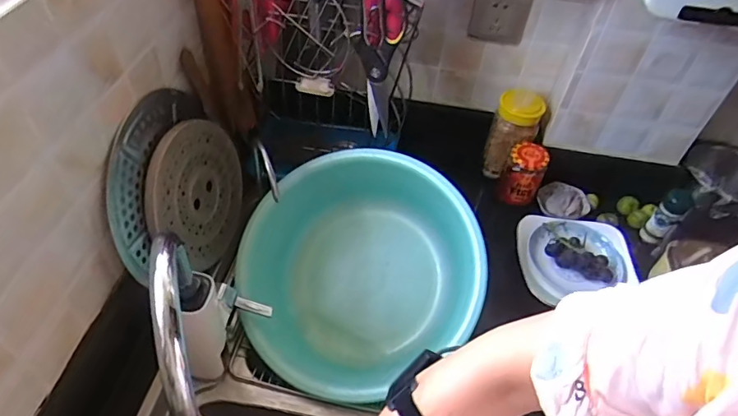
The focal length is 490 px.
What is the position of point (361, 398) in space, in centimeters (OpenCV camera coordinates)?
(-1.1, 26.5, 68.4)

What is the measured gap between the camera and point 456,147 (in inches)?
41.00

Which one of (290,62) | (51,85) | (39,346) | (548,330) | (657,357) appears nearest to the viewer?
(657,357)

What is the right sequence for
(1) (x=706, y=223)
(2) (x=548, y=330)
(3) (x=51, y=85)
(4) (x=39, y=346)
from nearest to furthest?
(2) (x=548, y=330) < (3) (x=51, y=85) < (4) (x=39, y=346) < (1) (x=706, y=223)

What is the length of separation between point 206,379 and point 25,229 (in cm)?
32.6

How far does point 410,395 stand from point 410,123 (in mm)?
662

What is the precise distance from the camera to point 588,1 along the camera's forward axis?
0.789 meters

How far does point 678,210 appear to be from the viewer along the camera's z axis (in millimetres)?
845

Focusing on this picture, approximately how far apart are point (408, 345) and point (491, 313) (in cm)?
28.6

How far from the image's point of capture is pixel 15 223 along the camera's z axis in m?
0.462

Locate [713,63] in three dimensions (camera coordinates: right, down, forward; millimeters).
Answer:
(523, -219, 746)

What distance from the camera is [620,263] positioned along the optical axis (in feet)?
2.654

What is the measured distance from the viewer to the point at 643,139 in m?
0.849

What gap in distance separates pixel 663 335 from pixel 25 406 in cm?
59.9

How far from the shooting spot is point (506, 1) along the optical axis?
79.0cm

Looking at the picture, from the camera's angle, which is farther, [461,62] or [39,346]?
[461,62]

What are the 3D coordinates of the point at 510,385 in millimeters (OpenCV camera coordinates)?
(113, 142, 393)

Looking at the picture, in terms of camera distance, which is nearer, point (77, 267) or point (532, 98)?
point (77, 267)

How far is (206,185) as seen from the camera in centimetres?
75.1

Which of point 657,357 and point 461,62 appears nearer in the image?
point 657,357

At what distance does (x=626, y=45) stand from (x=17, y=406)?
2.945ft

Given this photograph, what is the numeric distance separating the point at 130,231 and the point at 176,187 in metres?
0.096

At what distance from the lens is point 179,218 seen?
2.323ft
